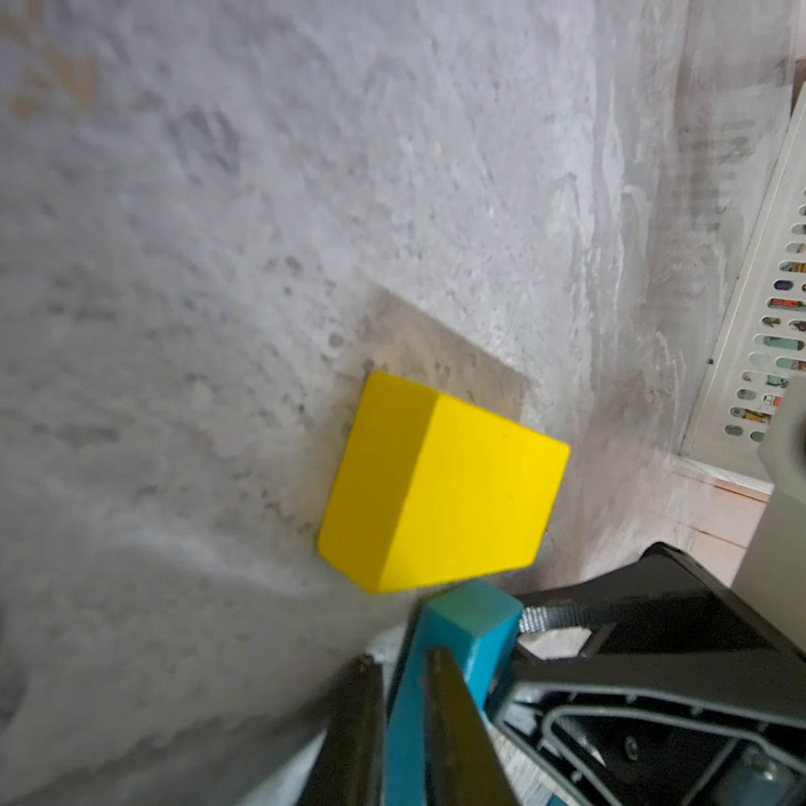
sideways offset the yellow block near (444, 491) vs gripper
Right: 7 millimetres

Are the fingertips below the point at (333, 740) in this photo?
No

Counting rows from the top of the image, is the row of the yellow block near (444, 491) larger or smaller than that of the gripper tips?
Smaller

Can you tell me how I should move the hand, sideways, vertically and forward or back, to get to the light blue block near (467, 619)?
Right: 14 millimetres, up: 4 millimetres and forward: 8 millimetres

